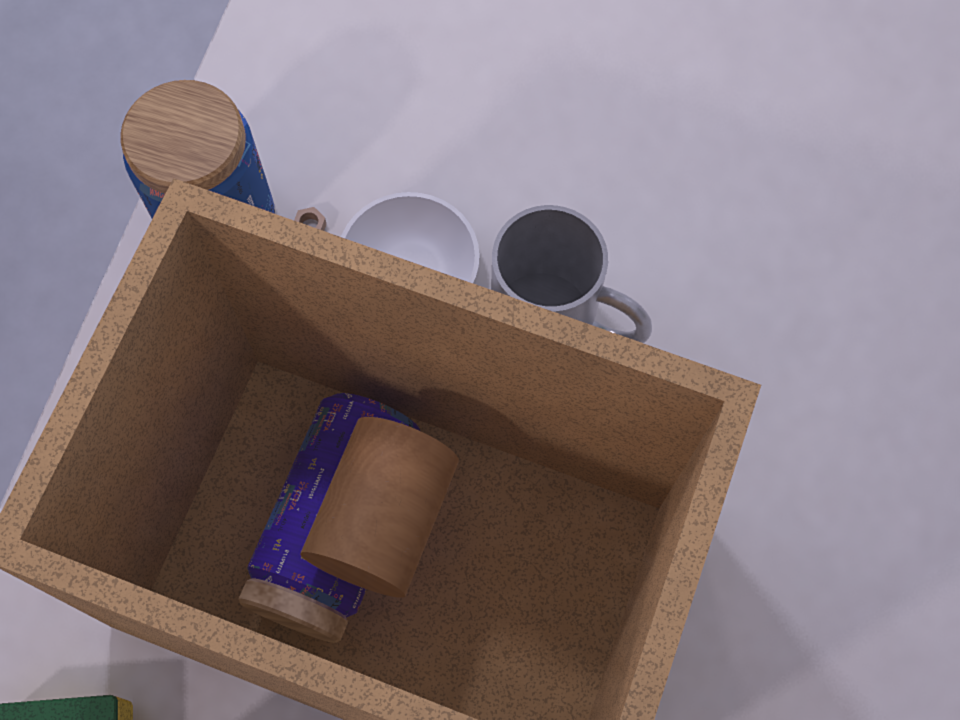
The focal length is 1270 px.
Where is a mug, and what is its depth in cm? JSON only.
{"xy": [560, 267], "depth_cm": 82.6}
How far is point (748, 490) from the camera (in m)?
0.796
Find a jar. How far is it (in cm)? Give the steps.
Position in the image: (192, 145)
Endpoints: (130, 177), (252, 137)
Span in pixels = √((252 − 130)² + (177 − 137)²) = 128 px
Actual span ≈ 7.5 cm
Distance from the camera = focal length × actual span / span in pixels = 1270 × 7.5 / 128 = 74.4 cm
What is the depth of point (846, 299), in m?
0.840
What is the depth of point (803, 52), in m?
0.905
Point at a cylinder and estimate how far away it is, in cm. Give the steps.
Position in the image: (381, 506)
Endpoints: (349, 582), (411, 428)
Span in pixels = √((411 − 349)² + (582 − 428)²) = 166 px
Actual span ≈ 9.2 cm
Distance from the camera = focal length × actual span / span in pixels = 1270 × 9.2 / 166 = 70.4 cm
